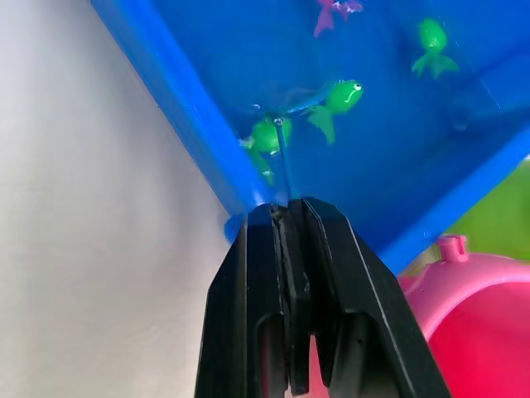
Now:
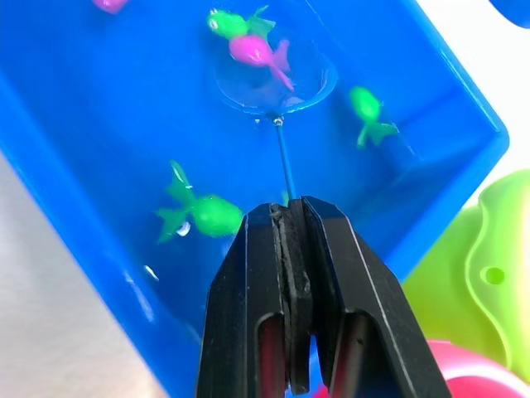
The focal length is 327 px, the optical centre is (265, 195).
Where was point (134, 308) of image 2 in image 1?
moved
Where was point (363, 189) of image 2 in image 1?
[425, 142]
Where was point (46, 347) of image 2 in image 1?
[153, 254]
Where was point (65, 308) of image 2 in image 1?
[166, 226]
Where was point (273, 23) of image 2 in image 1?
out of view
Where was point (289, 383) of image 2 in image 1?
on the gripper
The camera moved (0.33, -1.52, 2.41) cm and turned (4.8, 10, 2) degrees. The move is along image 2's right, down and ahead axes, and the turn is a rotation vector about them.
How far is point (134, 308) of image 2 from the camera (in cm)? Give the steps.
Same point in image 1: it moved, so can't triangulate
Depth ≈ 9.6 cm
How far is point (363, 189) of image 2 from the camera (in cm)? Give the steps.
Same point in image 1: (425, 142)
Lens distortion: small
With the camera's turn undone = (425, 142) rotated by (-4.8, -10, -2) degrees = (357, 168)
Shift in y = 168 − 189 = -21 px
Pixels from centre = 168 − 195 = -27 px
Depth = (focal length × move down − pixels from centre × move ahead) ÷ shift = (327 × (-1.52) − (-27) × 2.41) ÷ (-21) = (-497.04 − (-65.07)) ÷ (-21) = -431.97 ÷ (-21) = 20.6 cm
